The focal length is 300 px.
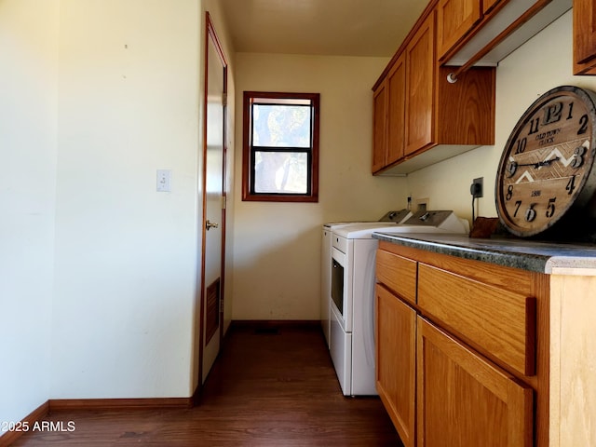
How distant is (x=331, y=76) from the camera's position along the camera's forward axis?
2805 mm

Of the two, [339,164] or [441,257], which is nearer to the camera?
[441,257]

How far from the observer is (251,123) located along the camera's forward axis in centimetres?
283

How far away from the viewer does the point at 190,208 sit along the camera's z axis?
5.04 ft

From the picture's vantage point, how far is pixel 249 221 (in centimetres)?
279

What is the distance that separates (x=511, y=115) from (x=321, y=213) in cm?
165

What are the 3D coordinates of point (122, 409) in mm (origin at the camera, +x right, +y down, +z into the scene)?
(-887, 939, 1521)

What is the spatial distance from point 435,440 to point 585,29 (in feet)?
4.05

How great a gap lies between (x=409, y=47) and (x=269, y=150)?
4.69ft

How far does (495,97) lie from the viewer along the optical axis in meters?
1.54

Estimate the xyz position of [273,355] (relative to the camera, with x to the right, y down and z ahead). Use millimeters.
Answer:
(-179, 956, 2182)

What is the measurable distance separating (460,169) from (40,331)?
7.90 ft

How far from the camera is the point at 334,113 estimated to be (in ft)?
9.21

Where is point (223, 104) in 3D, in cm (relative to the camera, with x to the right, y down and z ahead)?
(-53, -84, 214)

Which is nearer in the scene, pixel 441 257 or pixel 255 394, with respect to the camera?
pixel 441 257

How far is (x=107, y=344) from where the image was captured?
59.7 inches

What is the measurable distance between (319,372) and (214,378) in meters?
0.66

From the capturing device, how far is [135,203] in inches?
59.9

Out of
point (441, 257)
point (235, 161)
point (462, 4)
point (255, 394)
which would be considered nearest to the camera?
point (441, 257)

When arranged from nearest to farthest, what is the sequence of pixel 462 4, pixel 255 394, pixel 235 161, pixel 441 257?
pixel 441 257 < pixel 462 4 < pixel 255 394 < pixel 235 161

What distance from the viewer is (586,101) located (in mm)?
991

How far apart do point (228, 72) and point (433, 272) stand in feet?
7.08

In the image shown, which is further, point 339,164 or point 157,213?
point 339,164
